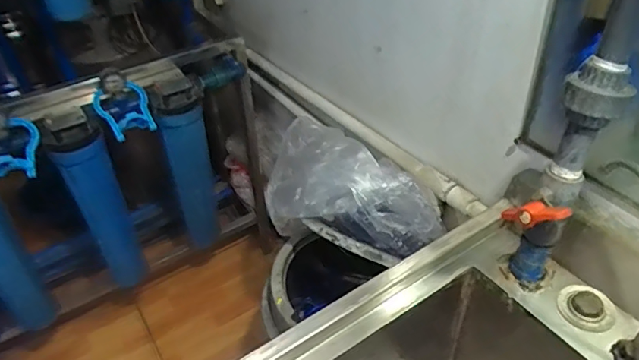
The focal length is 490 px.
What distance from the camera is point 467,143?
0.91 metres

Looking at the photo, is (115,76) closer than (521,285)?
No

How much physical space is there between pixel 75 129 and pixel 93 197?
26.5 centimetres

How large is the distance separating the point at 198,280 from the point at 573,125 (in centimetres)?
155.1

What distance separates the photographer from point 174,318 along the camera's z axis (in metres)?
1.77

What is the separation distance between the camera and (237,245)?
1922 mm

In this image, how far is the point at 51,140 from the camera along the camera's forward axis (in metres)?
1.09

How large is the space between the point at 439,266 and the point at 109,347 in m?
1.45

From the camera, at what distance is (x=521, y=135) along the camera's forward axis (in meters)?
0.79

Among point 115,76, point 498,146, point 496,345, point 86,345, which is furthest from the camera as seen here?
point 86,345

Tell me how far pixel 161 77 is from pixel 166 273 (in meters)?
0.86

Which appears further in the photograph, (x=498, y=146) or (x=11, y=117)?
(x=11, y=117)

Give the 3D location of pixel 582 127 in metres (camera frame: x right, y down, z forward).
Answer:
(0.305, -0.060, 0.568)

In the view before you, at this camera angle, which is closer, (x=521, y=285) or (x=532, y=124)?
(x=521, y=285)

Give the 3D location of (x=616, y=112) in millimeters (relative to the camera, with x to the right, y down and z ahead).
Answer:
(327, -75, 539)

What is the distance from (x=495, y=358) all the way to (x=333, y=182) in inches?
19.26

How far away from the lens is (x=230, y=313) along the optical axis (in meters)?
1.80

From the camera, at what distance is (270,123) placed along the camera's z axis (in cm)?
167.5

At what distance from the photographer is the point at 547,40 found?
68.4cm

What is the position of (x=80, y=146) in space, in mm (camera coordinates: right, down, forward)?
(-536, -74, 1101)

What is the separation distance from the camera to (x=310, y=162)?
969mm

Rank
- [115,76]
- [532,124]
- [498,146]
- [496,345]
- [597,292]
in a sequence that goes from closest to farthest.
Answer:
[597,292], [532,124], [498,146], [496,345], [115,76]

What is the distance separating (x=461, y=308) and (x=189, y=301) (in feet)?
4.15
